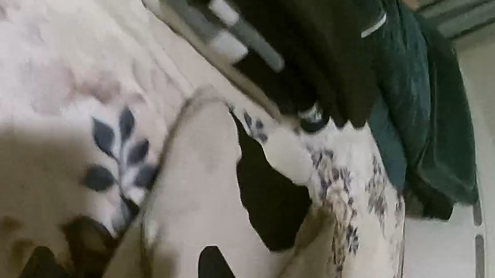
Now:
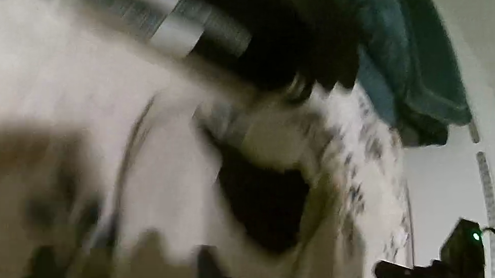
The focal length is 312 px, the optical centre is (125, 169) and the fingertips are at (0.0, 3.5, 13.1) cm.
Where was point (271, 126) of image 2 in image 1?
[289, 144]
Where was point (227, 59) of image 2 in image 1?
[262, 77]
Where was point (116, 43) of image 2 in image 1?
[183, 39]
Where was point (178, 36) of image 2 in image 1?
[231, 46]
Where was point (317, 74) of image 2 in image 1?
[335, 108]
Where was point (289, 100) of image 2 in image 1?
[306, 126]
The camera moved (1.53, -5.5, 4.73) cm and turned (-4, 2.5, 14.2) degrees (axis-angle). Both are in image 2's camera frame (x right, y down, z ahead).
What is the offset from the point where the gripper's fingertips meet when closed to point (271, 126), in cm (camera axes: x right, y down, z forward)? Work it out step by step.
Match in image 1: (289, 144)
Lens distortion: too large to triangulate
Depth ≈ 29.6 cm
Right of the camera ≈ 15.2 cm
Down from the camera ≈ -4.4 cm
Offset = (right, down, depth) − fingertips = (15.2, -4.4, 29.6) − (0.0, 3.5, 13.1) = (15.2, -7.9, 16.5) cm
Is that point where the fingertips would close? no
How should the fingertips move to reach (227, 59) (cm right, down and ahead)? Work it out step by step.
Match in image 1: (262, 77)
Lens distortion: too large to triangulate
Depth ≈ 25.5 cm
Right of the camera ≈ 9.1 cm
Down from the camera ≈ -9.8 cm
Offset = (right, down, depth) − fingertips = (9.1, -9.8, 25.5) − (0.0, 3.5, 13.1) = (9.1, -13.3, 12.4) cm
Is that point where the fingertips would close? no
